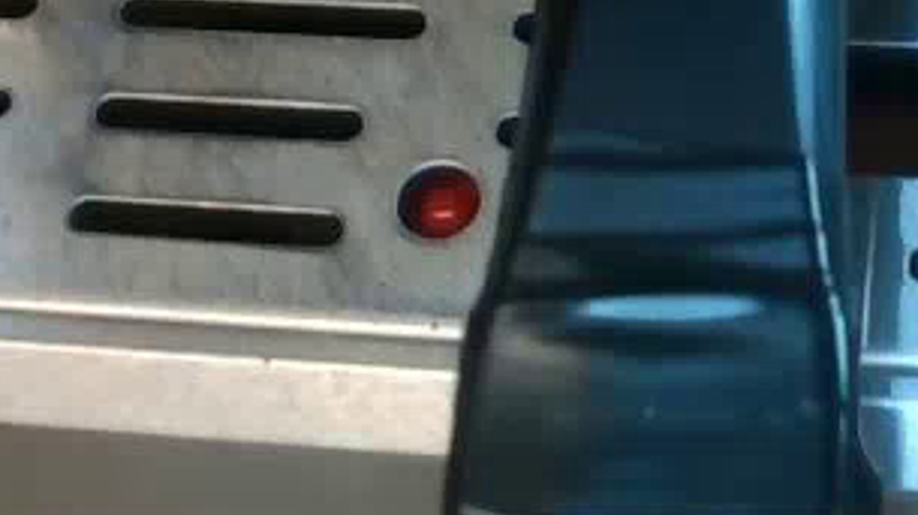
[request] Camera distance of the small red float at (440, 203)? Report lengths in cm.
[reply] 24.0cm
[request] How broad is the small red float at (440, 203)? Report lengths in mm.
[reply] 11mm
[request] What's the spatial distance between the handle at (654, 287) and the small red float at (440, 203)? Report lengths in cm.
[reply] 12.8cm
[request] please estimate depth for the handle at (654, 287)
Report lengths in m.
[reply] 0.117m
